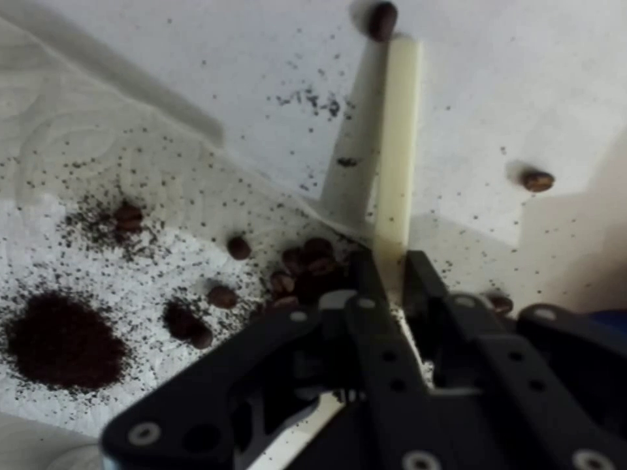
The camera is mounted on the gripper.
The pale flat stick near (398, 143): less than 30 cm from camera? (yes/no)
Yes.
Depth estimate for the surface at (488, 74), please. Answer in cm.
15
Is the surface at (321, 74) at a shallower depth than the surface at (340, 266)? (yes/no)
Yes.
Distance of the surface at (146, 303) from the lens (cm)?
18
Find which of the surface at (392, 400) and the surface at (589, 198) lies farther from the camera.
surface at (589, 198)
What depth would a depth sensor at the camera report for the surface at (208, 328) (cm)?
18
